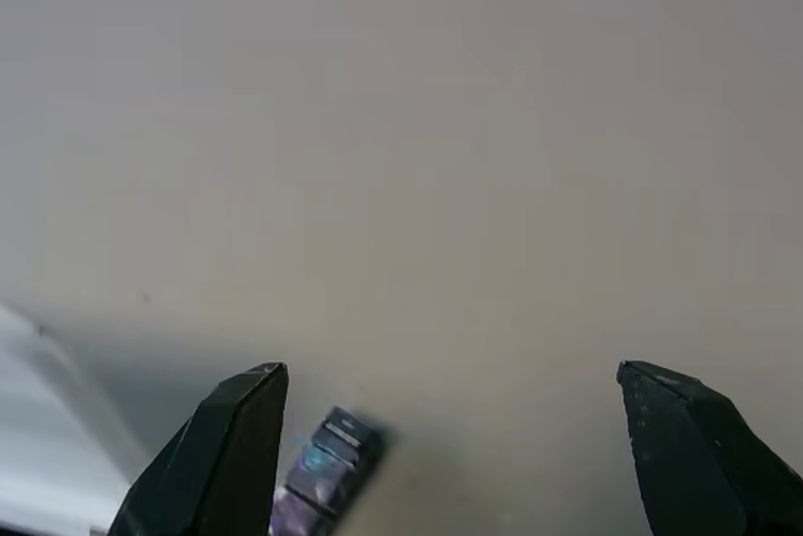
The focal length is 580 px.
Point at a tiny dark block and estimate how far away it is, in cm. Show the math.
Pixel: (324, 479)
Edge pixels: (294, 466), (353, 504)
Apparent size = sqrt((353 - 294)^2 + (504 - 466)^2) = 70 px
Actual size: about 2.1 cm
Depth = focal length * actual size / apparent size = 580 * 2.1 / 70 = 17.4 cm
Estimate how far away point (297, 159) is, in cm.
23.3
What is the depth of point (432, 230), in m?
0.210
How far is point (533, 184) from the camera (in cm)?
21.3
